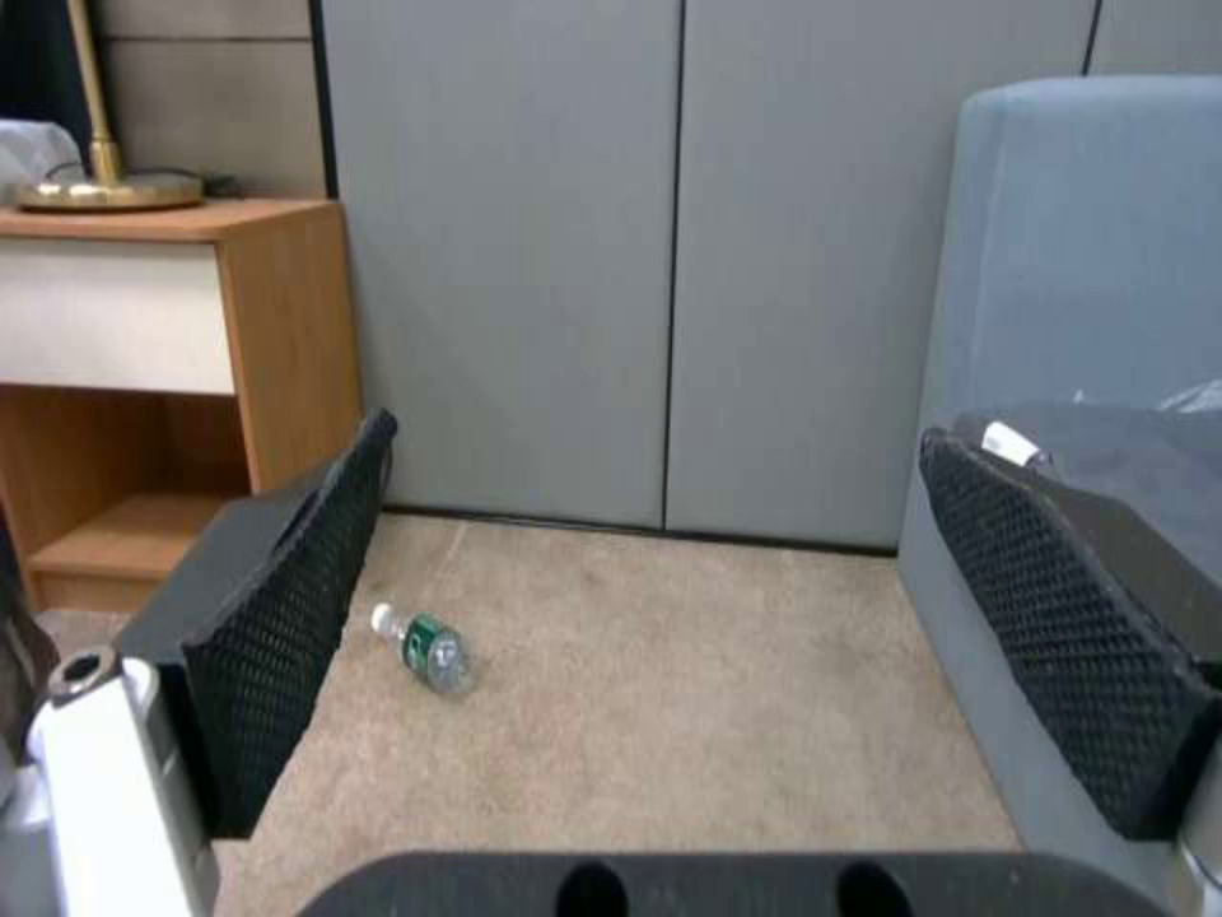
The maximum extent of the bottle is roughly 16 cm.
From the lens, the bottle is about 75 cm away.
